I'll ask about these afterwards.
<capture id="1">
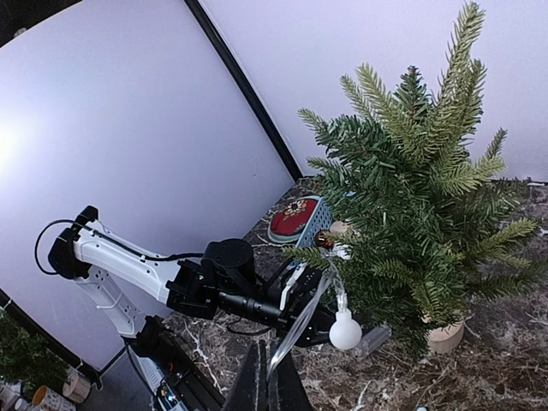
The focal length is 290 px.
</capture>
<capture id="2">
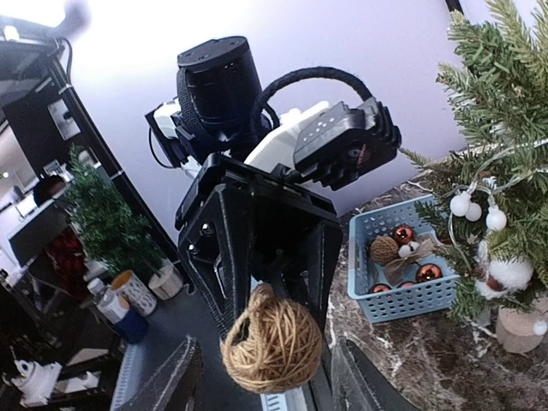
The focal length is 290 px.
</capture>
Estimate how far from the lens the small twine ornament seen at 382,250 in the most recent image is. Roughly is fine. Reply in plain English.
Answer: Roughly 20 in from the viewpoint.
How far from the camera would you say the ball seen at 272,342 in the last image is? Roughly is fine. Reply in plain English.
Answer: The depth is 5 in.
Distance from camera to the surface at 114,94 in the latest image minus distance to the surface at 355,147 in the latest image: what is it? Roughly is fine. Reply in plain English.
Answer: By about 18 in.
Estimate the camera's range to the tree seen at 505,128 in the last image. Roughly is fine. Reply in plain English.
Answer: I'd say 7 in.
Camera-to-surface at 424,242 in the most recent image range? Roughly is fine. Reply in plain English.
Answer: The camera is 18 in from the surface at 424,242 in the most recent image.
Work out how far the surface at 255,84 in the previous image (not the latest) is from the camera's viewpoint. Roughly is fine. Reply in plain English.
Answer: Looks like 38 in.
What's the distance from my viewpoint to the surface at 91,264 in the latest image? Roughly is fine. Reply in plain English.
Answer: It's roughly 44 in from the lens.
